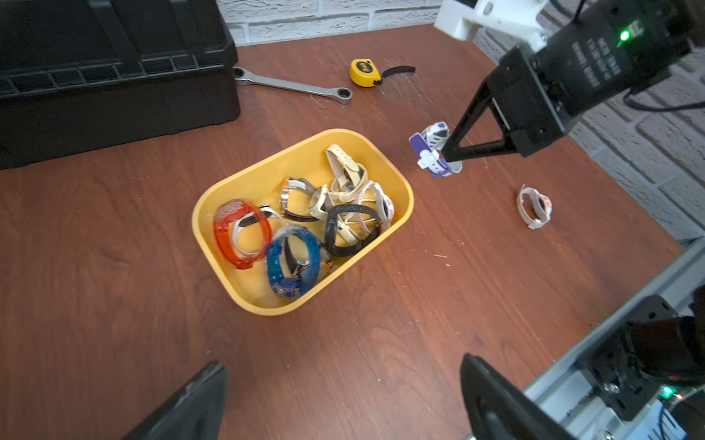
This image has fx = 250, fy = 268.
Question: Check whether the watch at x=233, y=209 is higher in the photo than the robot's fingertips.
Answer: yes

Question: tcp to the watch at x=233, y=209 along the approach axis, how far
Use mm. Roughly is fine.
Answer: 200 mm

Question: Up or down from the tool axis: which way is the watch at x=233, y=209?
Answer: down

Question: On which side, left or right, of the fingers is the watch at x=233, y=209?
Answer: left

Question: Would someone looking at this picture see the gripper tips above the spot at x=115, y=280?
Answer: no

